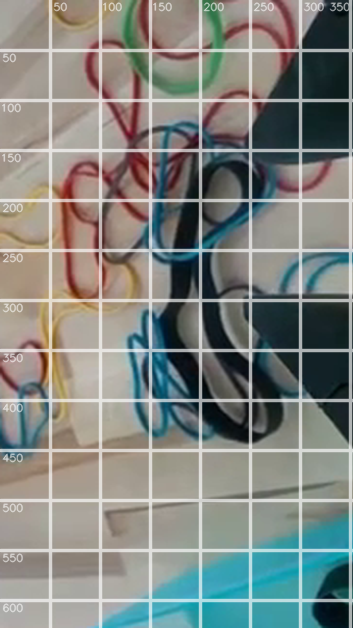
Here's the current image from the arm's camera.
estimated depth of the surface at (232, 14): 27 centimetres.
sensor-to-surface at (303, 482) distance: 31 centimetres.
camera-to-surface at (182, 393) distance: 34 centimetres.
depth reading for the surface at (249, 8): 27 centimetres.
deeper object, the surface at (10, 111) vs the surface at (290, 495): The surface at (10, 111).
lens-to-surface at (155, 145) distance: 32 centimetres.
